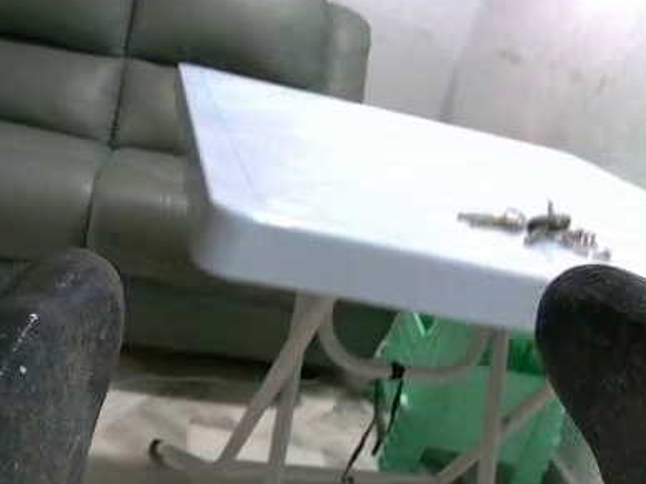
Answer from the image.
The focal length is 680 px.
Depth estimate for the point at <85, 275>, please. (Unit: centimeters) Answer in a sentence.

The distance from the camera to the point at <85, 275> is 9.1cm.

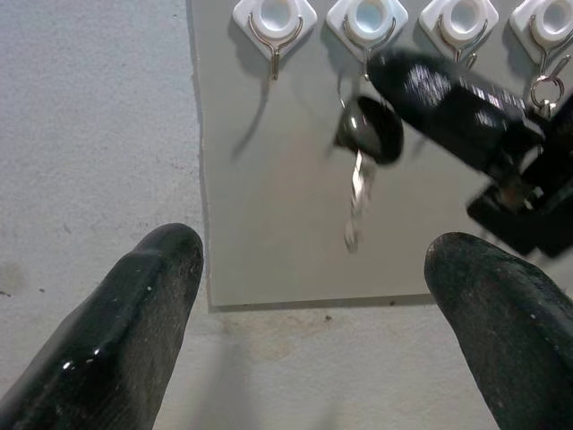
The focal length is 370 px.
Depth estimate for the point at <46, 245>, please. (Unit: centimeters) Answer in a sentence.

The distance from the camera to the point at <46, 245> is 25.4cm.

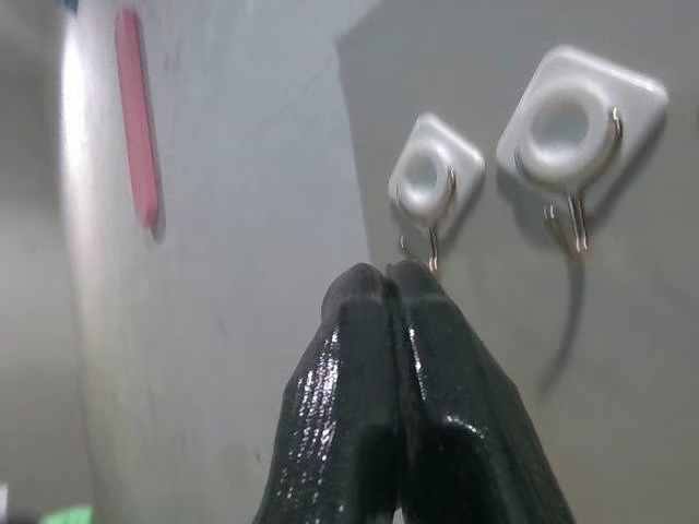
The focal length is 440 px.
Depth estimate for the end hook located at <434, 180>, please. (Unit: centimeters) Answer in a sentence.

The distance from the camera to the end hook located at <434, 180> is 18.0cm.

